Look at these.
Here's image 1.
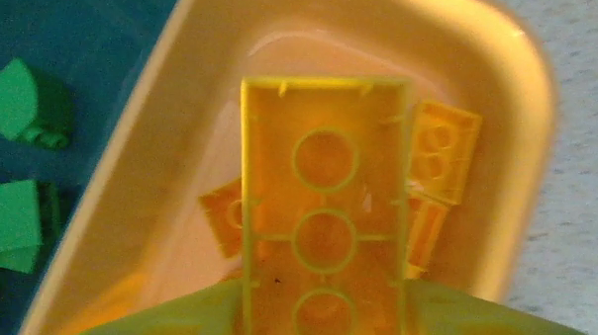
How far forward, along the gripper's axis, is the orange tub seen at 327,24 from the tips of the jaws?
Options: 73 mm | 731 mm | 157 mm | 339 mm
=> 157 mm
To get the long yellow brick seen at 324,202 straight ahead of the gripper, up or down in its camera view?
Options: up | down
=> up
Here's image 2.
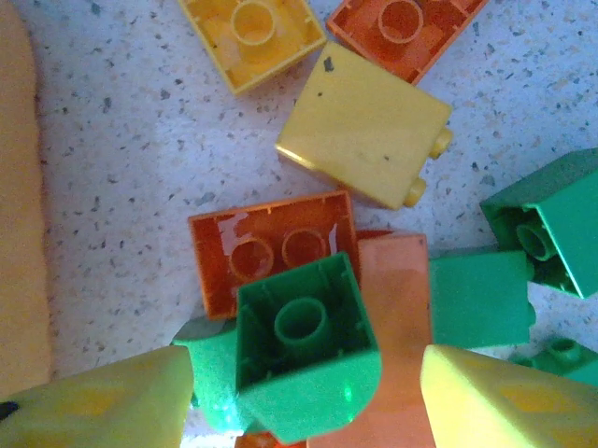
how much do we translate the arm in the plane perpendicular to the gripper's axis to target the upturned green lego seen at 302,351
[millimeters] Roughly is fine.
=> 1 mm left, 11 mm up
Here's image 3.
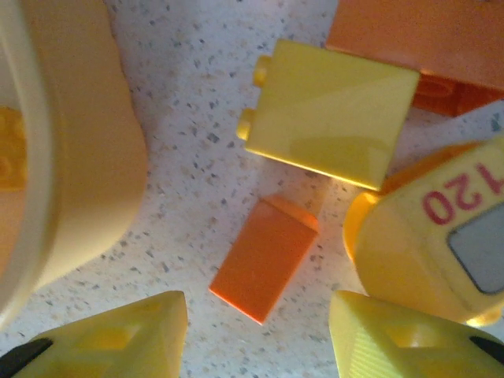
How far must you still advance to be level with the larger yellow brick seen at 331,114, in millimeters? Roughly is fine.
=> 14 mm
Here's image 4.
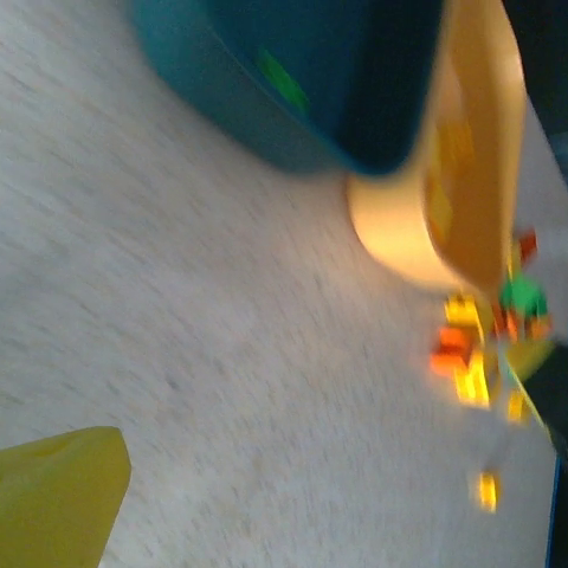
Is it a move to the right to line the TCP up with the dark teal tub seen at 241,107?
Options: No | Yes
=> No
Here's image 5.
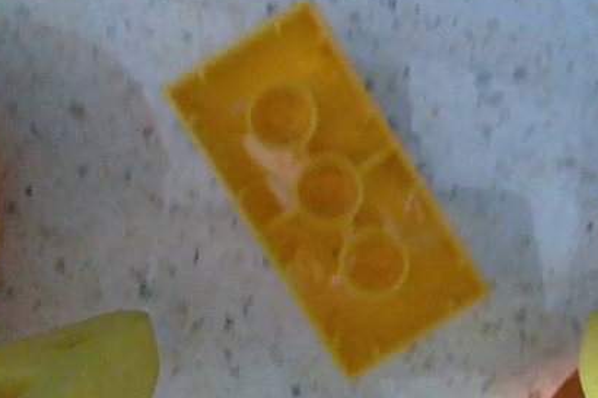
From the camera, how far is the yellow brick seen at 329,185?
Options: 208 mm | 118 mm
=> 118 mm
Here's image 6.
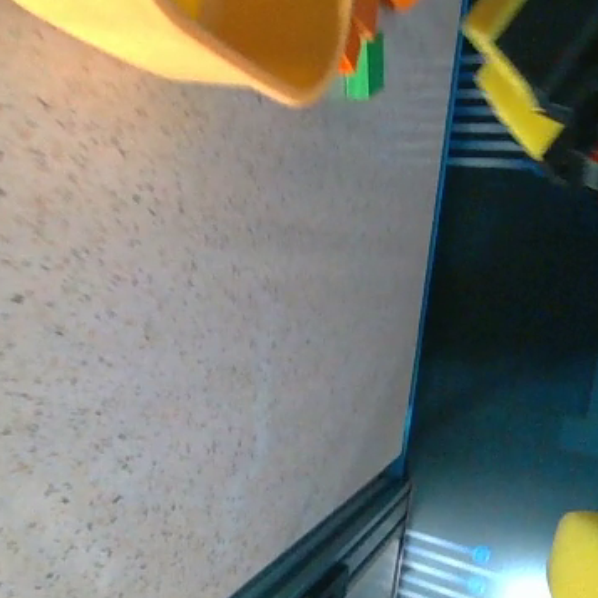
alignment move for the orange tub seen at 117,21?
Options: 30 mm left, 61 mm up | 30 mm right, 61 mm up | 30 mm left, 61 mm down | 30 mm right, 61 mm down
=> 30 mm left, 61 mm up
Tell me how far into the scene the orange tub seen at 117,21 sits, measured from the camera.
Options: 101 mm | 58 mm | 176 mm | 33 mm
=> 176 mm
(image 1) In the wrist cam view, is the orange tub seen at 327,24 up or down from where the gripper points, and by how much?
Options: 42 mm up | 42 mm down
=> 42 mm up
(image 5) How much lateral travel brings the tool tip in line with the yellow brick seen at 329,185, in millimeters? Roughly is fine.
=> 8 mm left
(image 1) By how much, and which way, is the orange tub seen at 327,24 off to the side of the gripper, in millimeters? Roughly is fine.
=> 3 mm right
